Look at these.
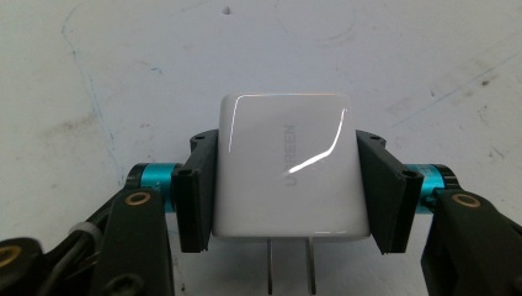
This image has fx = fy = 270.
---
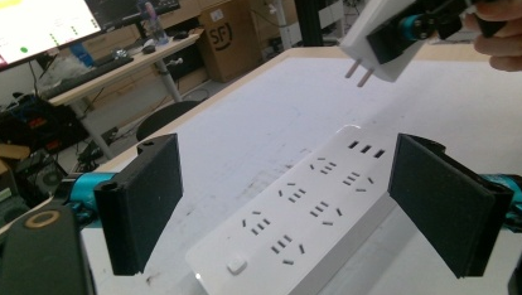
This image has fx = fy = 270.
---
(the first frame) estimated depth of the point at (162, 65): 15 cm
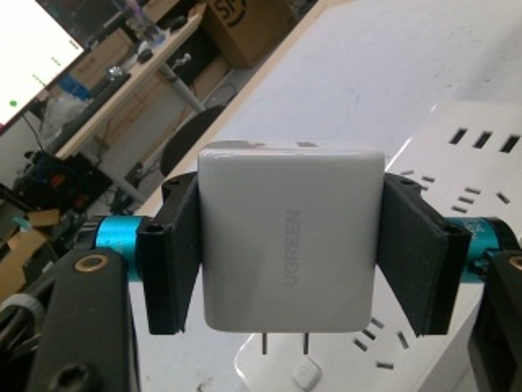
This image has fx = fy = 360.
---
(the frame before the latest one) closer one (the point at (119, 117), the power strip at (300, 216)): the power strip at (300, 216)
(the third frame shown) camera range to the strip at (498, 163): 18 cm
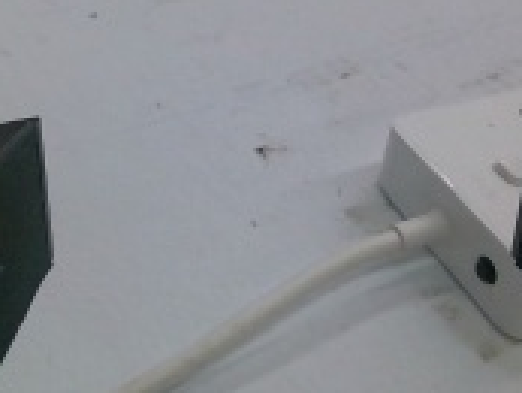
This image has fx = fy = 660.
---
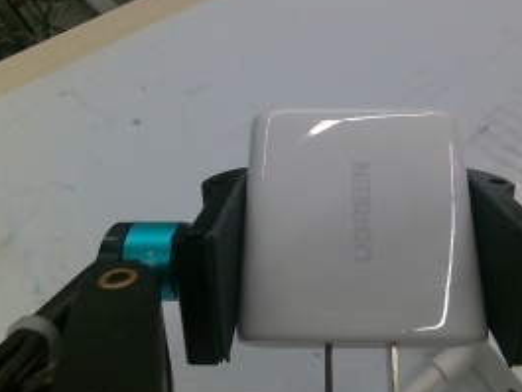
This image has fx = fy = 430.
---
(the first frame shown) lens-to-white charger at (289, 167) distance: 8 cm
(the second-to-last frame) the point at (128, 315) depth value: 21 cm
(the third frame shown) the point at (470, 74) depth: 28 cm
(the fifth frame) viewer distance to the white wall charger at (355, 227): 8 cm
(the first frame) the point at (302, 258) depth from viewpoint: 11 cm
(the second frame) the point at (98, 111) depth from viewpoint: 169 cm
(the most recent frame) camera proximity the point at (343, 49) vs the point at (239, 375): the point at (239, 375)
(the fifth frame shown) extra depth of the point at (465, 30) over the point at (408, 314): 21 cm
